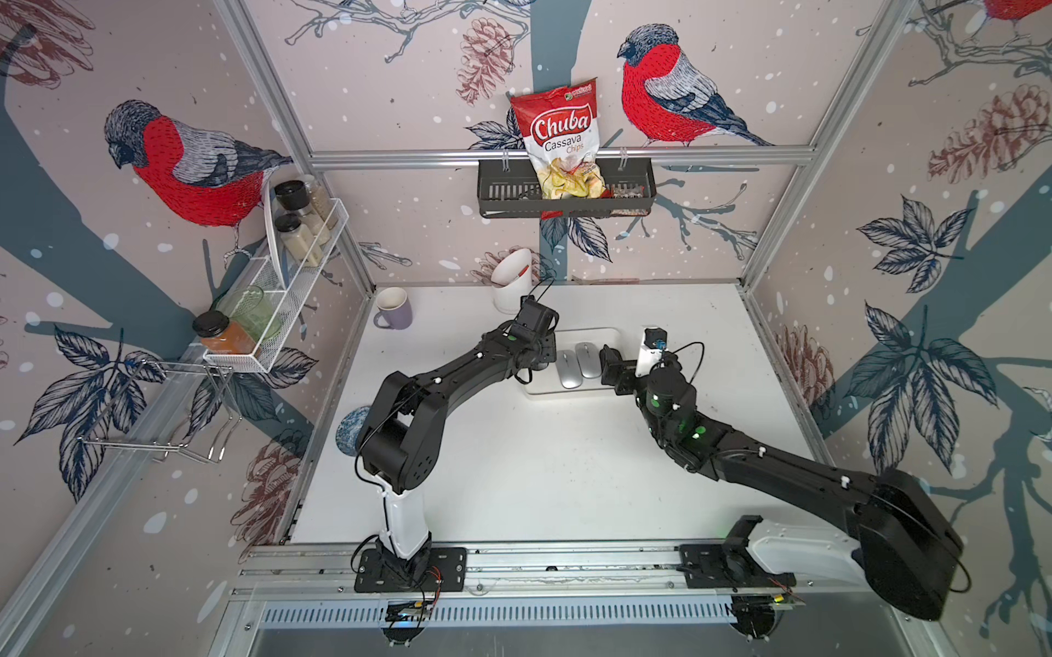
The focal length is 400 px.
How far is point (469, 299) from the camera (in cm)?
119.4
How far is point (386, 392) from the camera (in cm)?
51.3
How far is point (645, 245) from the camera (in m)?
1.20
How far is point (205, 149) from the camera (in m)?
0.69
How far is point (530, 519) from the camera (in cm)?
80.1
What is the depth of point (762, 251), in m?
1.16
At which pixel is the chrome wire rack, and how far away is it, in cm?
(221, 457), 62.0 cm
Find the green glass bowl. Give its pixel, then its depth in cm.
(245, 305), 71.5 cm
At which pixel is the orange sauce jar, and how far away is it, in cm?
(217, 332), 59.6 cm
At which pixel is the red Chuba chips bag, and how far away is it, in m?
(559, 131), 0.809 m
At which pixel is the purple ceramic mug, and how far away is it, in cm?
(394, 309), 103.6 cm
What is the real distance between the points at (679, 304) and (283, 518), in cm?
112.1
